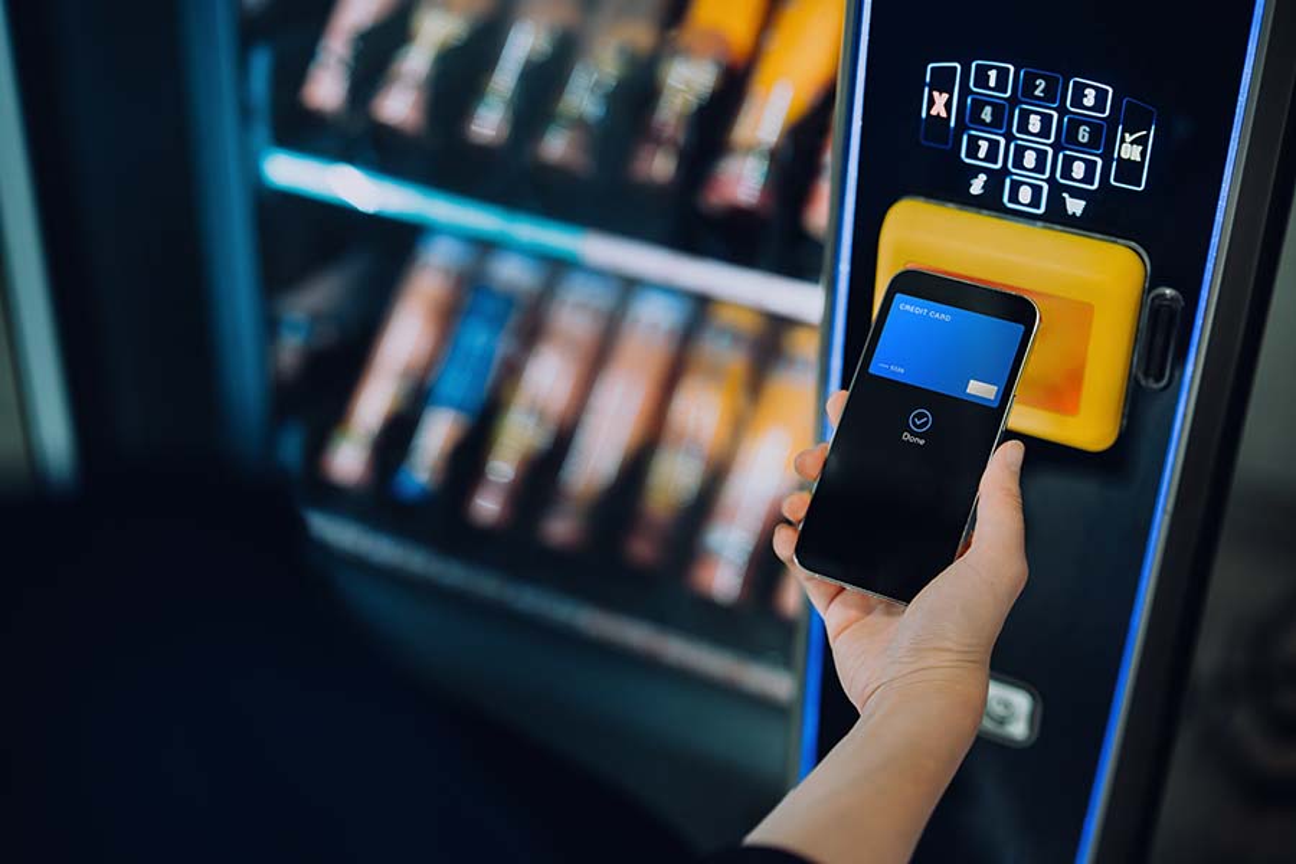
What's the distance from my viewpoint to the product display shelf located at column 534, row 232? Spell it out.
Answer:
Five feet
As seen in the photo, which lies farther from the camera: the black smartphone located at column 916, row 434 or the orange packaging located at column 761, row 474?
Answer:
The orange packaging
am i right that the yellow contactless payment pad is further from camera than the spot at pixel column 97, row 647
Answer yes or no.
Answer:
No
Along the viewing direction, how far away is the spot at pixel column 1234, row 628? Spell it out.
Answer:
Six feet
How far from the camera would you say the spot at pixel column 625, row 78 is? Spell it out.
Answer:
Five feet
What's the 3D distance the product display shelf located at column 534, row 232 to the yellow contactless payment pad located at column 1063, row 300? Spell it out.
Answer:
Two feet
